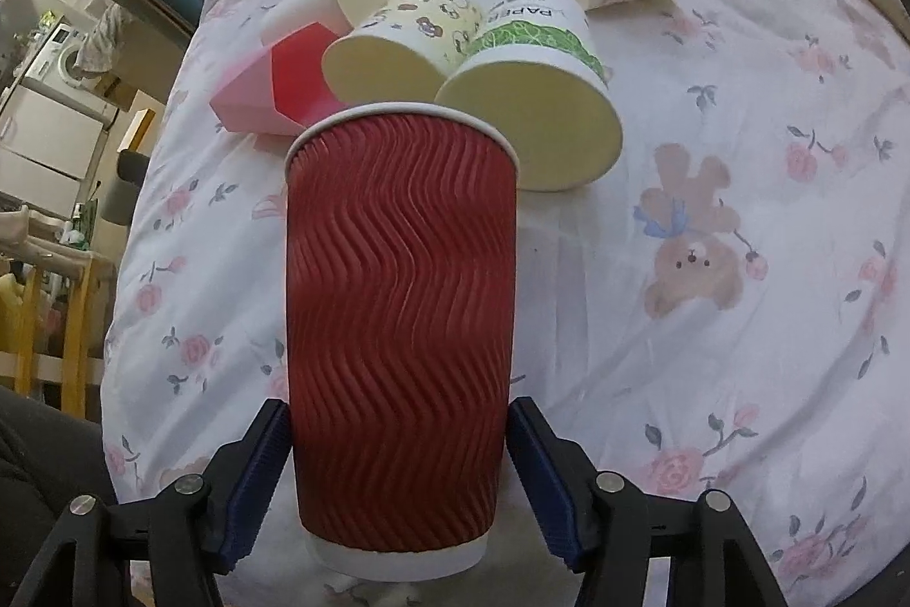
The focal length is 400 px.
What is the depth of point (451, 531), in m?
0.09
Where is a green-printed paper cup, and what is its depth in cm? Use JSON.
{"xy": [529, 77], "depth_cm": 10.7}
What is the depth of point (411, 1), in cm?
14.6
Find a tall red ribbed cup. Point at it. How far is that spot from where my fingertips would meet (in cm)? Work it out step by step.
Where the fingertips would meet: pixel (401, 413), depth ≈ 12.9 cm
Tall red ribbed cup: pixel (400, 196), depth ≈ 9.6 cm
Ahead = object depth - fingertip depth = 9.6 - 12.9 = -3.3 cm
Right of the fingertips ≈ 0.0 cm
Down from the fingertips ≈ -6.3 cm
Distance = sqrt(ahead^2 + right^2 + down^2) = sqrt((-3.3)^2 + 0.0^2 + (-6.3)^2) = 7.1 cm
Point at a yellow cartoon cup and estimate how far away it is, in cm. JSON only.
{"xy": [411, 45], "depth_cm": 13.5}
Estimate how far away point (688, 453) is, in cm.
9.7
